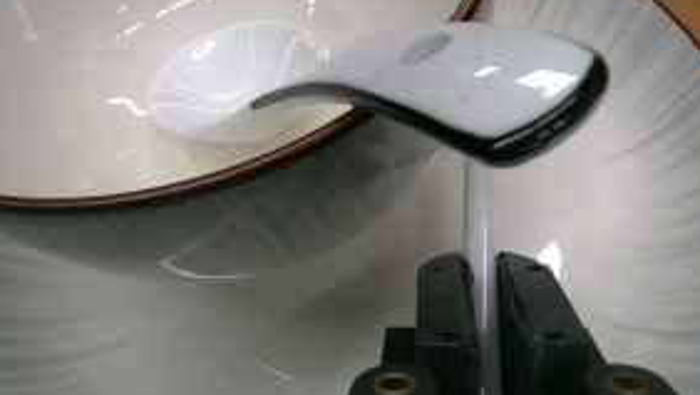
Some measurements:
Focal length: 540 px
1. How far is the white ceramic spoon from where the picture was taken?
5.2 cm
